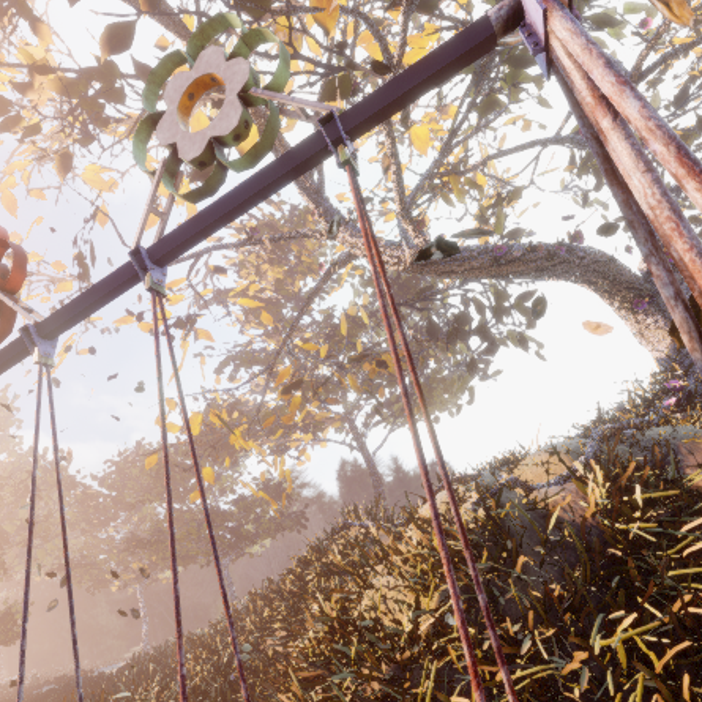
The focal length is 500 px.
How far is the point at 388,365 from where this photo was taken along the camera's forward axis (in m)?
23.0

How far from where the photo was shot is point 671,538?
783cm

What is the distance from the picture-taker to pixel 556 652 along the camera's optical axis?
6.73 meters

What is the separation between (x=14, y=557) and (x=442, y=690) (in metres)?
51.0

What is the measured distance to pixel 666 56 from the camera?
19093 millimetres

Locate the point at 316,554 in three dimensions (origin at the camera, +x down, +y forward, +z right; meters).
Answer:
(8.29, 19.62, -1.48)

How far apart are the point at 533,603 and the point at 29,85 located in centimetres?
1849

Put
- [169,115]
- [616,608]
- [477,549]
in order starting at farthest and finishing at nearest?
[477,549] > [616,608] > [169,115]

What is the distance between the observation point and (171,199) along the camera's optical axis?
3.35 m

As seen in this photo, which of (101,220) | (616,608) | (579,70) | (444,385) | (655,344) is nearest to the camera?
(579,70)

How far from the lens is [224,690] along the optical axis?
47.6ft

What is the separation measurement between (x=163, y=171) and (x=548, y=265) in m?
13.1

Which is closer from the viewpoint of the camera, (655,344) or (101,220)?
(655,344)

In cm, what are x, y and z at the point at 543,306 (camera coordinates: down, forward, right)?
(-37, 491, 175)

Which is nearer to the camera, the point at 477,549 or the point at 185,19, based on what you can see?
the point at 477,549

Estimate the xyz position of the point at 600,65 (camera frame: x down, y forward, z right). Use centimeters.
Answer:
(-105, 209, 91)

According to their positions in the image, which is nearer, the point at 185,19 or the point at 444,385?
the point at 185,19

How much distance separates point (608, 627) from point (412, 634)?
2.81 metres

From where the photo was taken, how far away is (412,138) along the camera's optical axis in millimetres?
19341

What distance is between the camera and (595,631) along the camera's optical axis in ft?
20.8

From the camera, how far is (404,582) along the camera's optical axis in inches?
383

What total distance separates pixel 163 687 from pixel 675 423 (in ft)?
55.9

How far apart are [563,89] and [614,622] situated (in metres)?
7.19
